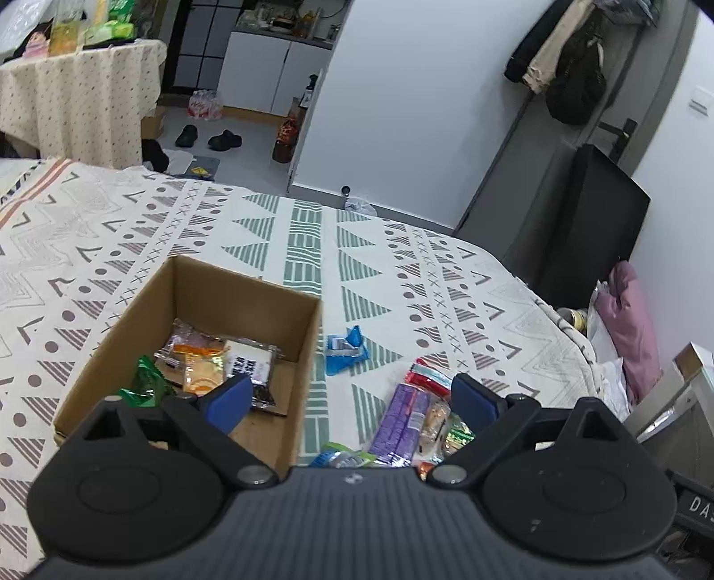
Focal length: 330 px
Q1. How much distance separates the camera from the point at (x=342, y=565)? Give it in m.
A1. Roughly 0.04 m.

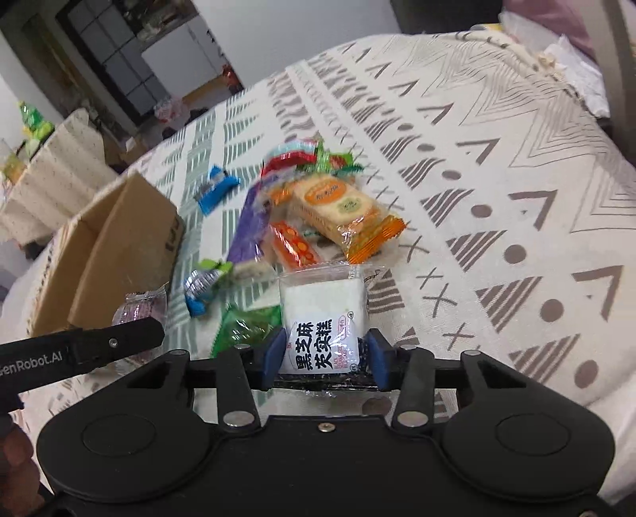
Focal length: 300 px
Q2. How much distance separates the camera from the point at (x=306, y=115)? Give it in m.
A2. Roughly 0.38 m.

